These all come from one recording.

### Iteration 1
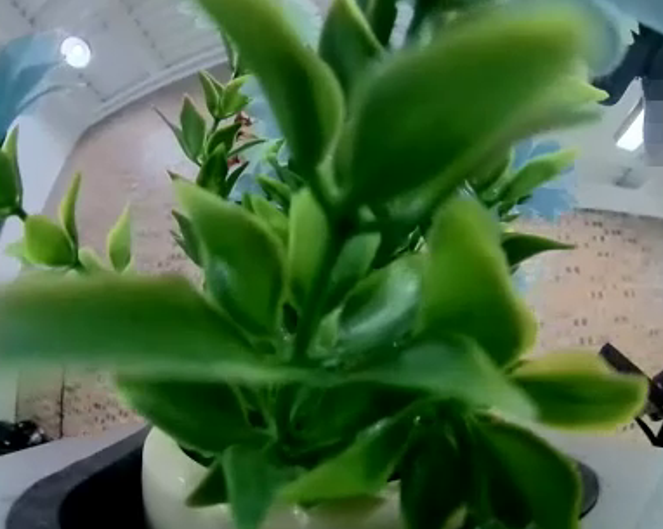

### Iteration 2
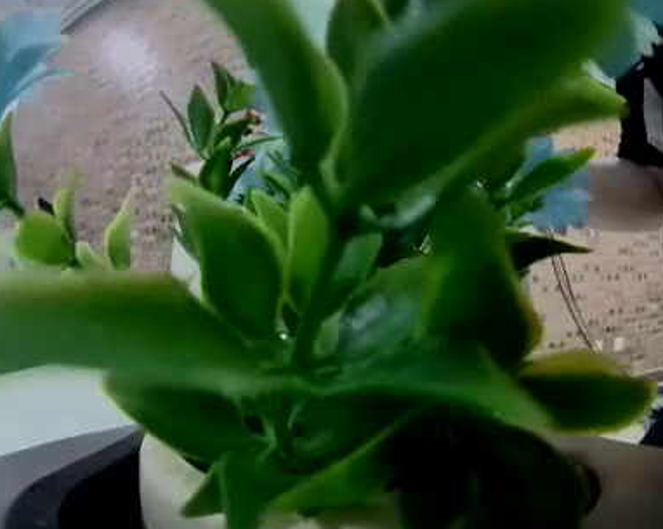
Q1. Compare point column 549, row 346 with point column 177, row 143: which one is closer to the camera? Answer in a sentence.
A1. It's point column 549, row 346.

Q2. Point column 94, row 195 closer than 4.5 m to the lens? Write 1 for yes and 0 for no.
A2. 1

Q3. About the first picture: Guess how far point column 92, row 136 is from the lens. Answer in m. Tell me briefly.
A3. Close to 3.62 m.

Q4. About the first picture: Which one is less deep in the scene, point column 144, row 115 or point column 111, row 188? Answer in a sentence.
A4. The nearer one is point column 111, row 188.

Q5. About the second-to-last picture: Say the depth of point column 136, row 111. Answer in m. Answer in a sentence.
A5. The camera is 3.49 m from point column 136, row 111.

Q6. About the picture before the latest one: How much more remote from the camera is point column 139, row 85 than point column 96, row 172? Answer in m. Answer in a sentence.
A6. Point column 139, row 85 is 0.73 m farther back.

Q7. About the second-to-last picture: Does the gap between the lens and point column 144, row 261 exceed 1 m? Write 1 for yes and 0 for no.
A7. 1

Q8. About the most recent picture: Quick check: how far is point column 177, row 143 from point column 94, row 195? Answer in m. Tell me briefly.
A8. Somewhere around 1.02 m.

